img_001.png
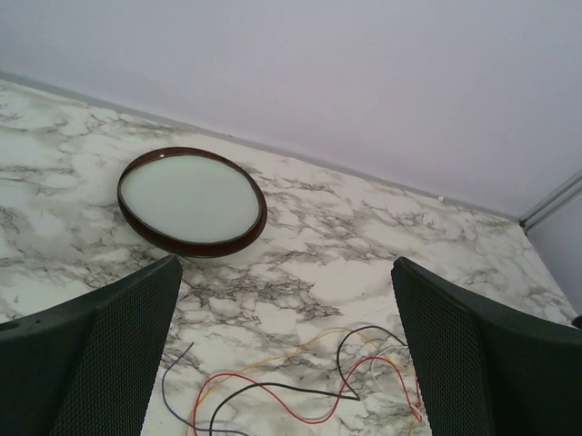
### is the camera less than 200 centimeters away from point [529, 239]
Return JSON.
{"answer": true}

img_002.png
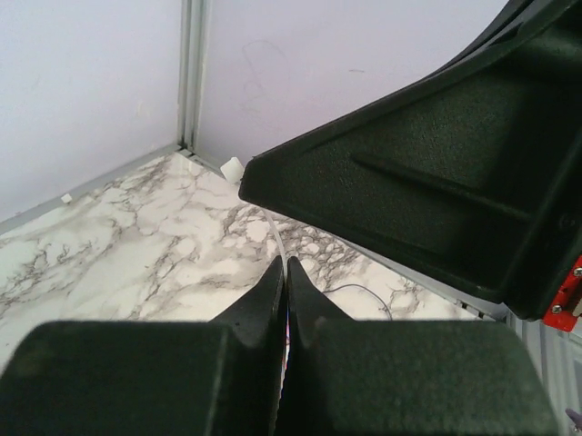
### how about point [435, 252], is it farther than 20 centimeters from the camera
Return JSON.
{"answer": false}

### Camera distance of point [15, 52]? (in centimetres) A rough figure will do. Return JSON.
{"answer_cm": 44}

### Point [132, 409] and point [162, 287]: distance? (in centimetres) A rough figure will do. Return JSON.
{"answer_cm": 49}

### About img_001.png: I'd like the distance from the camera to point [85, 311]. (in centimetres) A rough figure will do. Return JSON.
{"answer_cm": 9}

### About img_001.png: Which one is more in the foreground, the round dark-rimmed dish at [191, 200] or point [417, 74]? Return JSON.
{"answer": "round dark-rimmed dish at [191, 200]"}

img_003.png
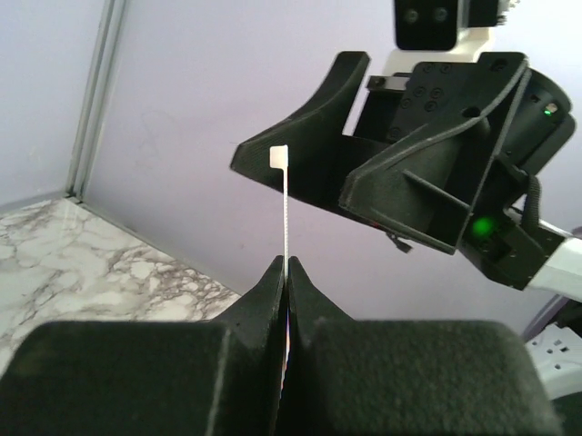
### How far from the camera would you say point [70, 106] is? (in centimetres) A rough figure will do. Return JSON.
{"answer_cm": 72}

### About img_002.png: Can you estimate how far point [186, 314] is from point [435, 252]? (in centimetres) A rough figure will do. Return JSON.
{"answer_cm": 41}

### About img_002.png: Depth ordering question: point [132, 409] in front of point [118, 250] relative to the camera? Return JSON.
{"answer": true}

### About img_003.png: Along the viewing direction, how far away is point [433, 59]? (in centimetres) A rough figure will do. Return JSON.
{"answer_cm": 22}

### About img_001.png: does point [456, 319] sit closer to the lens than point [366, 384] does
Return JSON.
{"answer": true}

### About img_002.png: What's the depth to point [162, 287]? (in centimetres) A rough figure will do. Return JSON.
{"answer_cm": 48}

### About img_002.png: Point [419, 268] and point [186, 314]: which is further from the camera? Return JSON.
{"answer": "point [186, 314]"}

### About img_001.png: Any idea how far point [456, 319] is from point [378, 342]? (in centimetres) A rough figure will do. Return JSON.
{"answer_cm": 42}

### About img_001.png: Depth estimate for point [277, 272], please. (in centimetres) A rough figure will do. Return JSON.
{"answer_cm": 50}

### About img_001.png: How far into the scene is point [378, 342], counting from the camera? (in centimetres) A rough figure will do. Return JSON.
{"answer_cm": 48}

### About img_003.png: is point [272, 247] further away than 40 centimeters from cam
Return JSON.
{"answer": true}

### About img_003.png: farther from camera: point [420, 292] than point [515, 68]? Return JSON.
{"answer": true}

